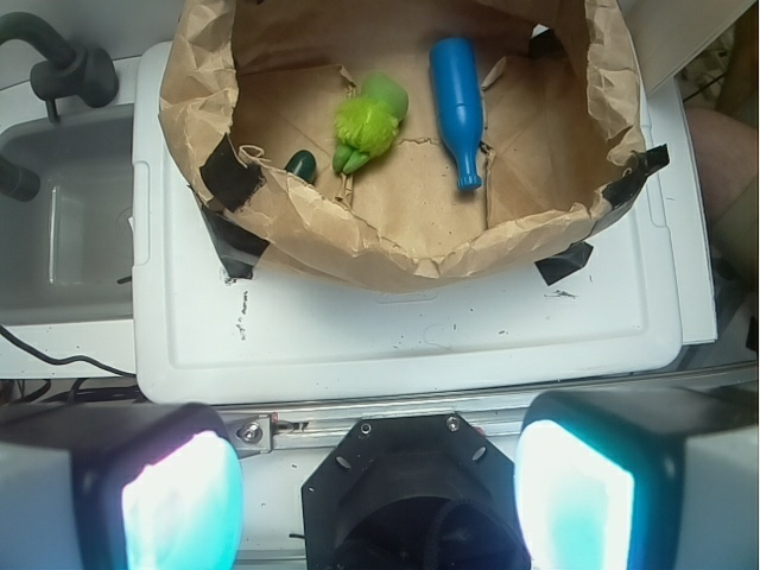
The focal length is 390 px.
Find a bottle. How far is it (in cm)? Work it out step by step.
Location: (457, 102)
Opposite edges: (449, 38), (471, 190)
Apparent size = sqrt((471 - 449)^2 + (190 - 38)^2) = 154 px
Actual size: about 11.3 cm
Depth = focal length * actual size / apparent size = 390 * 11.3 / 154 = 28.6 cm
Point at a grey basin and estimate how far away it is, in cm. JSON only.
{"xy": [67, 226], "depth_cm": 38.1}
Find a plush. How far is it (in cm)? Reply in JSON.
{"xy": [367, 119], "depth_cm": 26.8}
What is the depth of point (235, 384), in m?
0.29
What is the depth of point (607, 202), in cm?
16.7
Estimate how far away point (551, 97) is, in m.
0.29
